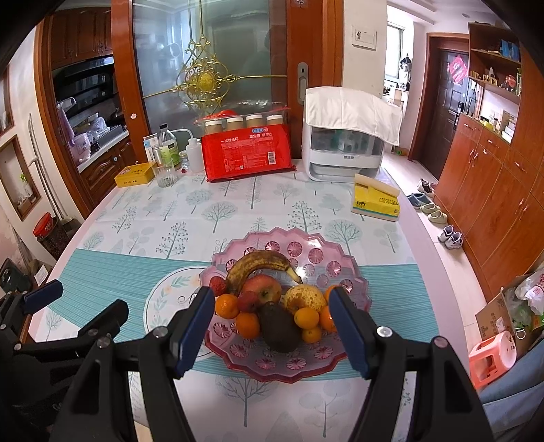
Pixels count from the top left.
the spot at (182, 101) depth from viewpoint (centimeters) ... 68.9
the spot at (317, 337) z-depth (centimeters) ... 26.5
Euclidean distance the spot at (300, 328) to the spot at (278, 298) (centimeters) ... 6.5
the spot at (278, 298) camera range (centimeters) ... 32.0
